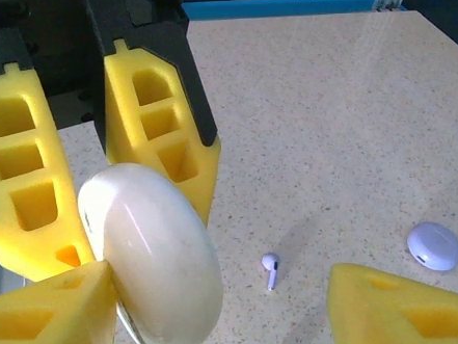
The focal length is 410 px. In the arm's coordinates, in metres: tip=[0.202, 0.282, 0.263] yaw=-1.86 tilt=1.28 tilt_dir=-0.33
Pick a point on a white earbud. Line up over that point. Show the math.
White earbud: pixel (270, 261)
Where the gripper would land: (225, 284)
Offset right in the picture ≈ 0.073 m
Offset up in the picture ≈ 0.146 m
Picture right, in the arm's axes = (cos(yaw), sin(yaw)) = (cos(-1.86), sin(-1.86)) = (-0.285, -0.958)
Picture up, in the arm's axes = (-sin(yaw), cos(yaw)) = (0.958, -0.285)
Move = offset right × picture right + offset up × picture up = 0.073 × (-0.285, -0.958) + 0.146 × (0.958, -0.285) = (0.119, -0.112) m
Target = tip + move = (0.202, 0.282) + (0.119, -0.112) = (0.321, 0.170) m
Length of the move = √(0.119² + (-0.112)²) = 0.163 m
Lined up to begin with (within 0.02 m)? 0.163 ≥ 0.02, so no
